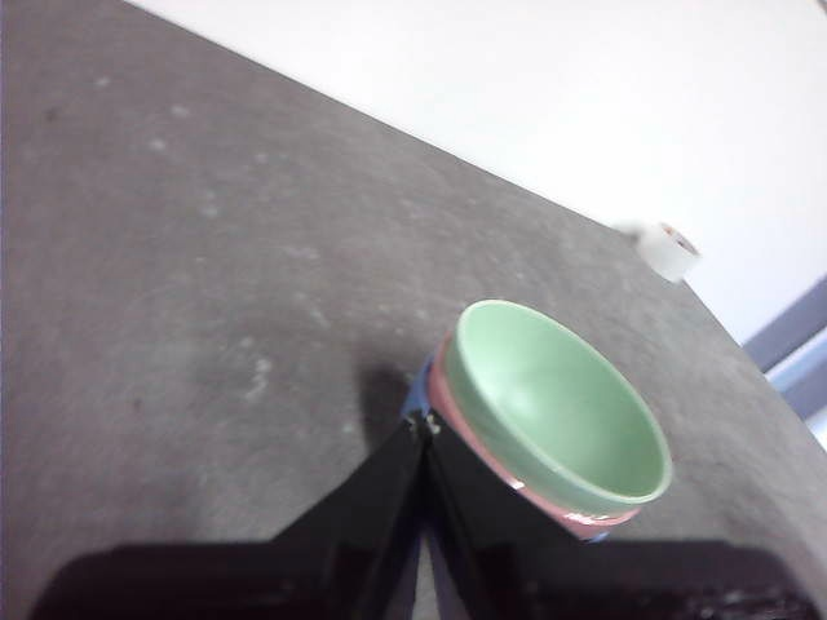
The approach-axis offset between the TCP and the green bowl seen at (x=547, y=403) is 0.253 metres.
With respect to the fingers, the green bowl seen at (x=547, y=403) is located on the right.
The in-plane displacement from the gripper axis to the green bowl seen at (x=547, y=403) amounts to 0.088 metres to the right and 0.136 metres down.
